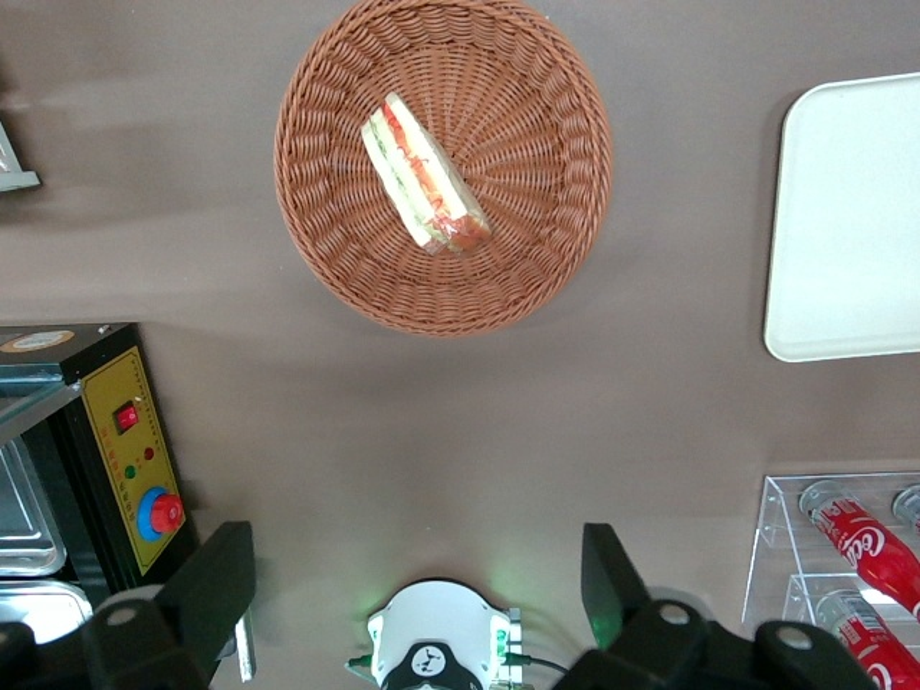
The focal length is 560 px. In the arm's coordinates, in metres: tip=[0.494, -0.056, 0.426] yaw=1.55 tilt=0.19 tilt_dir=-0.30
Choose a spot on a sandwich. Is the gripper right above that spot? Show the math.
Sandwich: at (439, 209)
Going straight down, the gripper lands at: (470, 262)
Offset right in the picture ≈ -0.020 m
Offset up in the picture ≈ 0.063 m
Picture right, in the arm's axes = (cos(yaw), sin(yaw)) = (cos(1.55), sin(1.55)) = (0.021, 1.000)
Picture up, in the arm's axes = (-sin(yaw), cos(yaw)) = (-1.000, 0.021)
Move = offset right * picture right + offset up * picture up = -0.020 * (0.021, 1.000) + 0.063 * (-1.000, 0.021) = (-0.063, -0.019) m
New position = tip + move = (0.494, -0.056) + (-0.063, -0.019) = (0.431, -0.075) m
Length of the move = sqrt((-0.063)^2 + (-0.019)^2) = 0.066 m
Lined up (within 0.02 m)? 0.066 >= 0.02, so no
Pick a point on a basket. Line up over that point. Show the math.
Basket: at (483, 71)
Going straight down, the gripper lands at: (470, 262)
Offset right in the picture ≈ 0.012 m
Offset up in the picture ≈ 0.171 m
Picture right, in the arm's axes = (cos(yaw), sin(yaw)) = (cos(1.55), sin(1.55)) = (0.021, 1.000)
Picture up, in the arm's axes = (-sin(yaw), cos(yaw)) = (-1.000, 0.021)
Move = offset right * picture right + offset up * picture up = 0.012 * (0.021, 1.000) + 0.171 * (-1.000, 0.021) = (-0.171, 0.016) m
New position = tip + move = (0.494, -0.056) + (-0.171, 0.016) = (0.323, -0.040) m
Length of the move = sqrt((-0.171)^2 + 0.016^2) = 0.172 m
Lined up before moving (within 0.02 m)? 0.172 >= 0.02, so no
